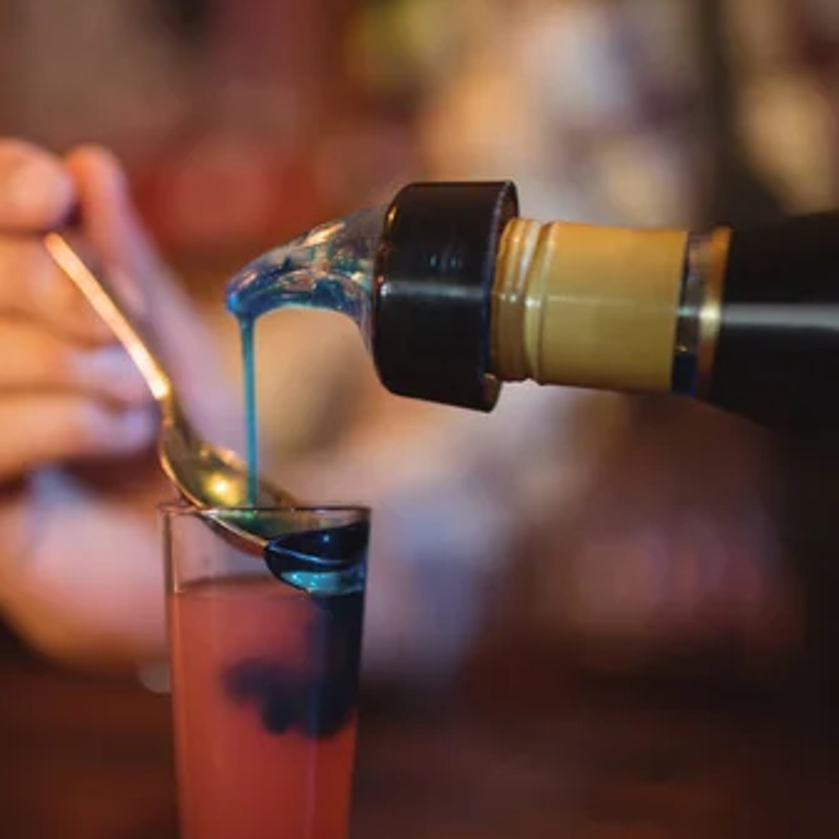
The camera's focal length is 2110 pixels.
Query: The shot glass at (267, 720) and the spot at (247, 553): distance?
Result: Roughly 0.038 m.
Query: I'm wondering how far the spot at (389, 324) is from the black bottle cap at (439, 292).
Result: Roughly 0.014 m.
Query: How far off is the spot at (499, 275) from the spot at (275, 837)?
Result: Roughly 0.137 m.
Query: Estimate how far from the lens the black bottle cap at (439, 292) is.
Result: Roughly 0.442 m.
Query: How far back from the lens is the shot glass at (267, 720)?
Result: Roughly 0.475 m.
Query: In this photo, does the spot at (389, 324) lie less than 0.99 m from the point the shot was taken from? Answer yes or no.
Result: Yes.
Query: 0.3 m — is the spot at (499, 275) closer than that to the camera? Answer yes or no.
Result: No.
